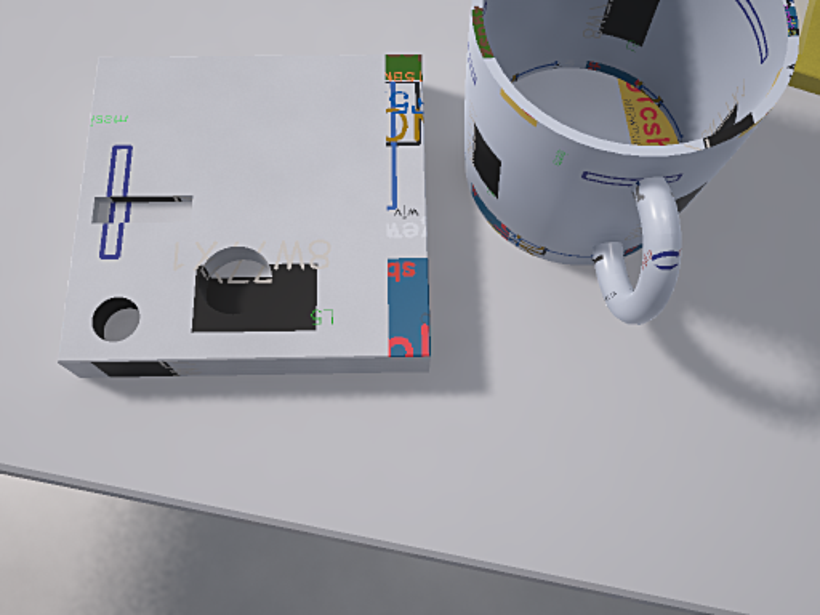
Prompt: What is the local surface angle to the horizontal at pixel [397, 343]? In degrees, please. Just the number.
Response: 0

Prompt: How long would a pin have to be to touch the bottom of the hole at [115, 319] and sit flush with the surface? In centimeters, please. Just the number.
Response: 1.1

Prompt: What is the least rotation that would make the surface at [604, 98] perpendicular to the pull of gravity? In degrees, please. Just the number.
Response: 0

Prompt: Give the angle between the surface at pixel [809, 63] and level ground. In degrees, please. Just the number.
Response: 1

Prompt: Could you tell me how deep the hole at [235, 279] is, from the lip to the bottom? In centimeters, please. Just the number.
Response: 1.1

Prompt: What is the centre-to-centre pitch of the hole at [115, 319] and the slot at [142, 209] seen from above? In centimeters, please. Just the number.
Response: 4.0

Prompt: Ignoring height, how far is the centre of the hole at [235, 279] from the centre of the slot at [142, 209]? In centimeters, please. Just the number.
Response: 4.2

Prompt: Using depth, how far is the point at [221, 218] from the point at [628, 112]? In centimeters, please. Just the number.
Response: 15.6

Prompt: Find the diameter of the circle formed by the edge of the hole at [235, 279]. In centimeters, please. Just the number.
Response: 2.4

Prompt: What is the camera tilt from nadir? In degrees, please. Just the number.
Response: 20

